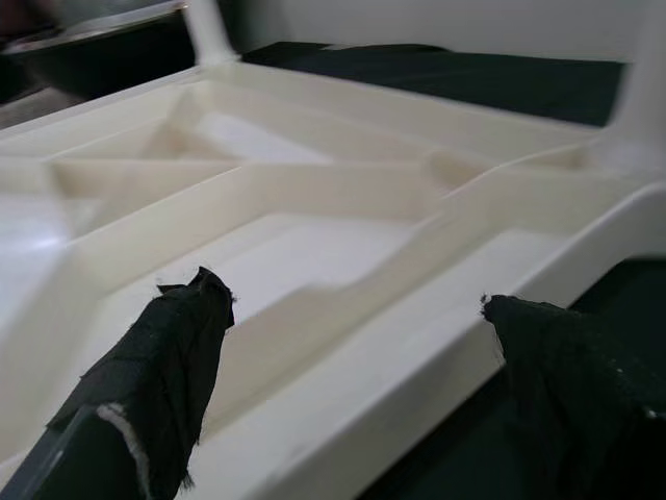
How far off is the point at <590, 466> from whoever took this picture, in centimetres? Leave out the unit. 6.4
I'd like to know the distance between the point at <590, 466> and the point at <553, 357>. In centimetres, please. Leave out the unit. 1.7
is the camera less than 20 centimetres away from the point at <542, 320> yes
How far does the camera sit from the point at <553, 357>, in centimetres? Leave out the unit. 7.4
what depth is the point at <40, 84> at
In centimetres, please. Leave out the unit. 73.7
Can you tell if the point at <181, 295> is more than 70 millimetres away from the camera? yes
